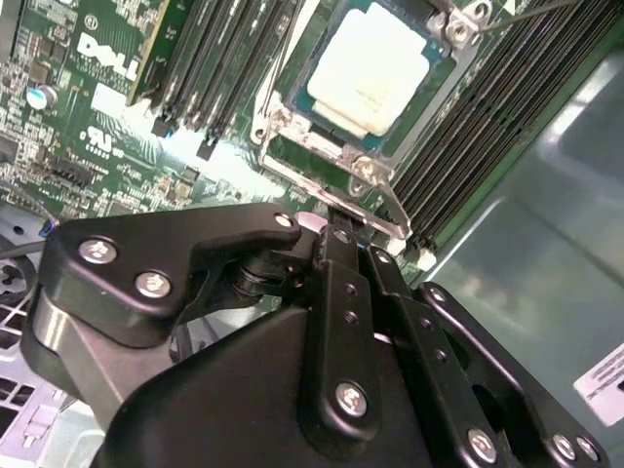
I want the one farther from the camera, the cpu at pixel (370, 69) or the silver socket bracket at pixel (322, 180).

The silver socket bracket

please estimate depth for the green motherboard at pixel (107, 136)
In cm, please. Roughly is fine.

18 cm

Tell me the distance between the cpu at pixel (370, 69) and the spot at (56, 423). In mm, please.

198 mm

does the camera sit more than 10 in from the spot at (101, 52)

No

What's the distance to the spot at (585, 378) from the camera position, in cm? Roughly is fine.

13 cm

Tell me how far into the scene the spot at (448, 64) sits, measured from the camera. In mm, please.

173 mm

